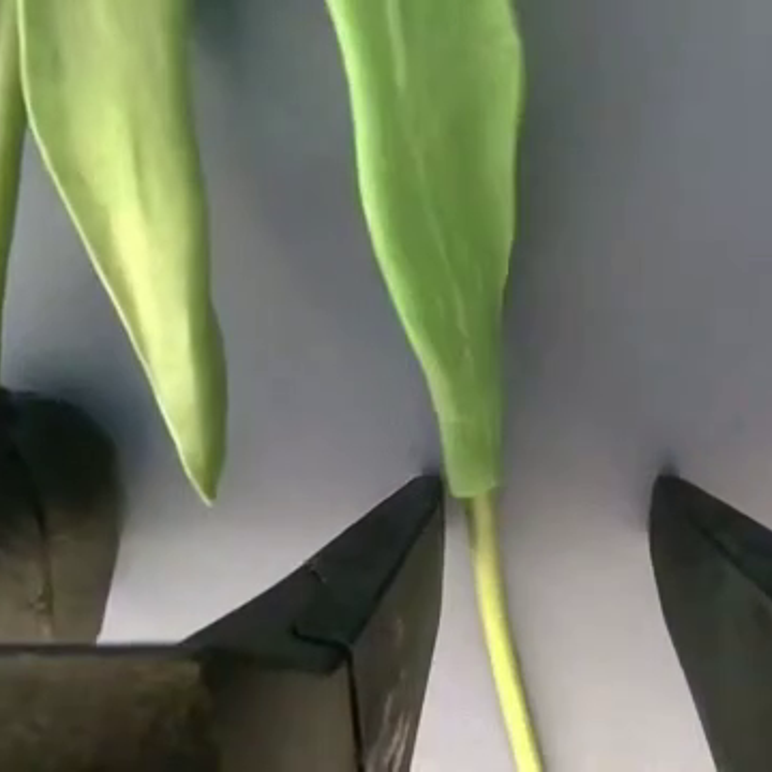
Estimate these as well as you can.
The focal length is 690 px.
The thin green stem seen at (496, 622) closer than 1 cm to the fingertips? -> no
